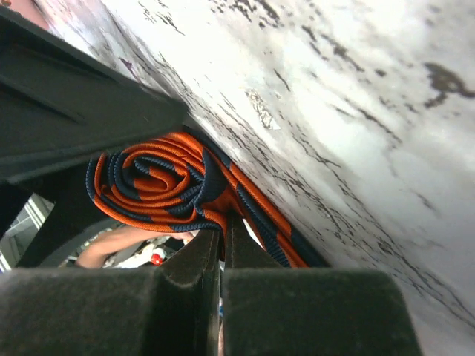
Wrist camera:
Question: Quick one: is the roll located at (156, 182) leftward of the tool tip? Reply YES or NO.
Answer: YES

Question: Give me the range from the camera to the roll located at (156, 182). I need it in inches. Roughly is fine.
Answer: 6

